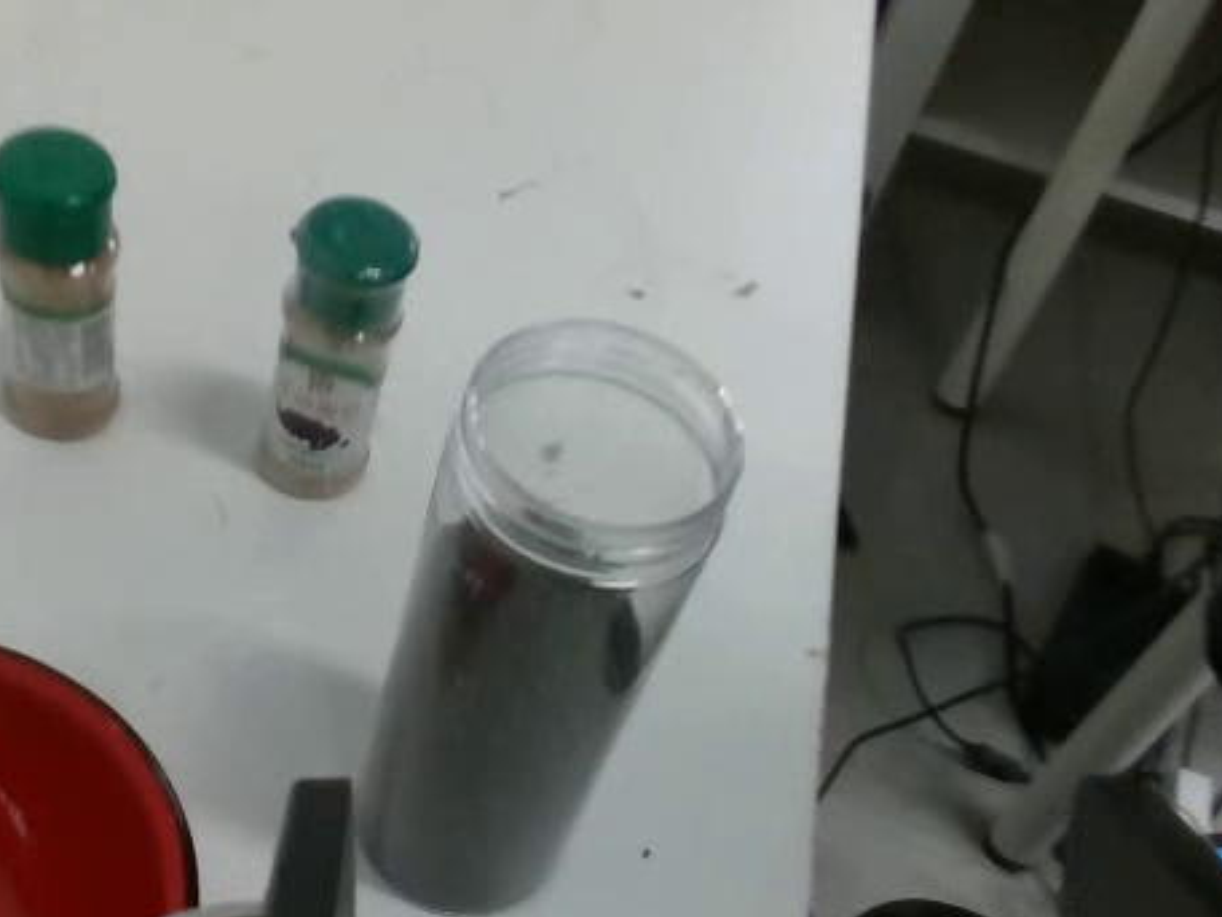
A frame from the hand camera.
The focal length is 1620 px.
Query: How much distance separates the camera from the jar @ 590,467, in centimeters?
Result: 34.3
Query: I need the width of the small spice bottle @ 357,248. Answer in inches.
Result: 1.3
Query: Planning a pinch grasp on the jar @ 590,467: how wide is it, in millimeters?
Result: 59
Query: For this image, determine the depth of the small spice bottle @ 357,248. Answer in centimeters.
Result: 47.7
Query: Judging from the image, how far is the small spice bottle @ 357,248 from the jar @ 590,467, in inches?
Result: 6.5
